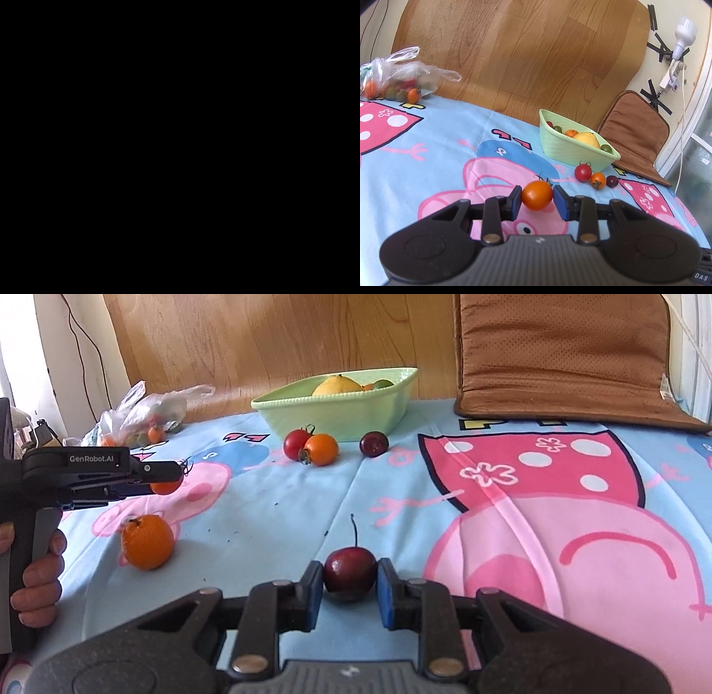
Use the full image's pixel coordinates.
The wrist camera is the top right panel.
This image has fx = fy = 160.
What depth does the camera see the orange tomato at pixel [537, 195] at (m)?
The camera is 0.138 m from the orange tomato at pixel [537, 195].

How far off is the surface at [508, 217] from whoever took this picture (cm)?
10.1 cm from the camera.

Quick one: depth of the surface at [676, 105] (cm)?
Depth: 52.1 cm.

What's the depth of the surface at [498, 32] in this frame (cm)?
About 33.1 cm.

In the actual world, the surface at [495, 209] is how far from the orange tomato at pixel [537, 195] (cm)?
Roughly 5.6 cm.

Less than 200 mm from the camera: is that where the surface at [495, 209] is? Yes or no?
Yes.

